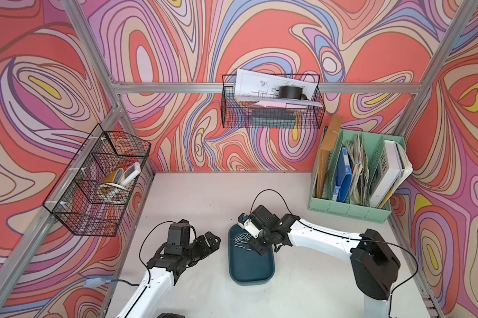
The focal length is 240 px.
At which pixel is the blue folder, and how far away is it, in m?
(340, 192), 0.998 m
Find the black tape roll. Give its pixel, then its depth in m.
(292, 92), 0.834 m
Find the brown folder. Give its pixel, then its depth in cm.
(331, 137), 87.9 cm
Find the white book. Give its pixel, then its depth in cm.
(396, 165), 88.4 cm
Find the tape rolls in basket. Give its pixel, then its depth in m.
(120, 178), 0.770 m
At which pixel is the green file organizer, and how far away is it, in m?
(346, 174), 0.919 m
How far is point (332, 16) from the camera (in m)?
0.768
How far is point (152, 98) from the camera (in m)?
0.962
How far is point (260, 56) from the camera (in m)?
0.849
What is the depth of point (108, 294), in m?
0.888
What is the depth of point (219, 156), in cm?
119.6
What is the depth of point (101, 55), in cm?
82.2
